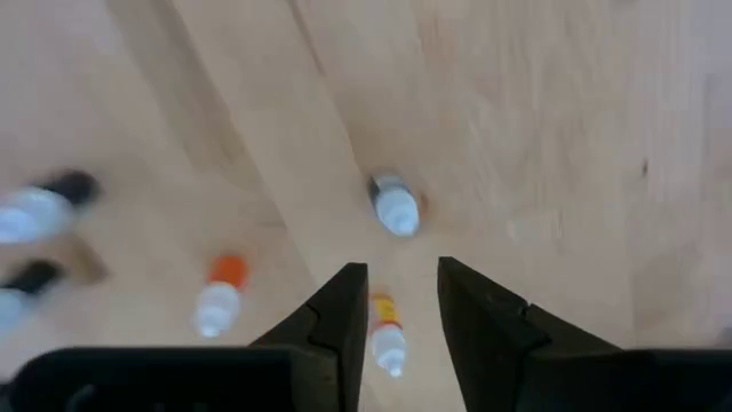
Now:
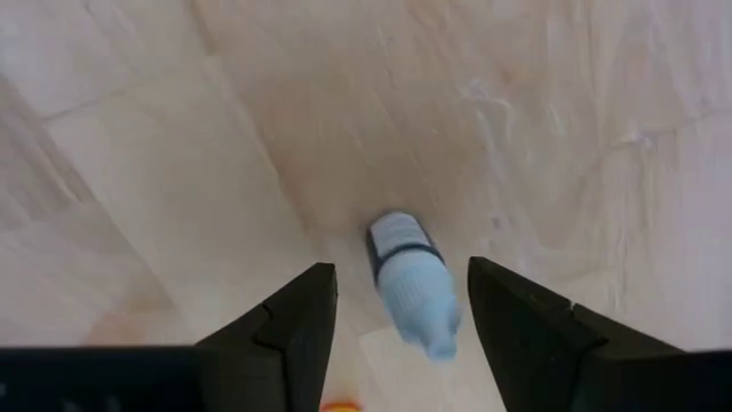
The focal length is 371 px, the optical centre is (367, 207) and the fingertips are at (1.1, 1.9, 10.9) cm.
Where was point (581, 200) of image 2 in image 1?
[527, 163]
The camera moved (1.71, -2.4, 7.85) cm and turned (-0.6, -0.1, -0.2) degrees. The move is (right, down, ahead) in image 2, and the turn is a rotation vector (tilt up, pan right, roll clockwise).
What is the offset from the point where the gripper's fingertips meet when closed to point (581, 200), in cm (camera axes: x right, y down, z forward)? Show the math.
Match in image 1: (527, 163)
Lens distortion: small
Without the rotation = (527, 163) rotated by (0.6, 0.1, 0.2) degrees = (528, 160)
Parallax in x = 528 − 581 = -53 px
Pixels from centre = 528 − 367 = 161 px
Depth = (focal length × move right − pixels from centre × move ahead) / parallax = (371 × 1.71 − 161 × 7.85) / (-53) = (634.41 − 1263.85) / (-53) = -629.44 / (-53) = 11.9 cm
Right of the camera = (x − centre x) × depth / focal length = (581 − 367) × 11.9 / 371 = 6.9 cm
Down from the camera = (y − centre y) × depth / focal length = (200 − 207) × 11.9 / 371 = -0.2 cm
Offset = (right, down, depth) − fingertips = (6.9, -0.2, 11.9) − (1.1, 1.9, 10.9) = (5.8, -2.1, 1.0) cm
If I closed now, would that point be between the fingertips? no
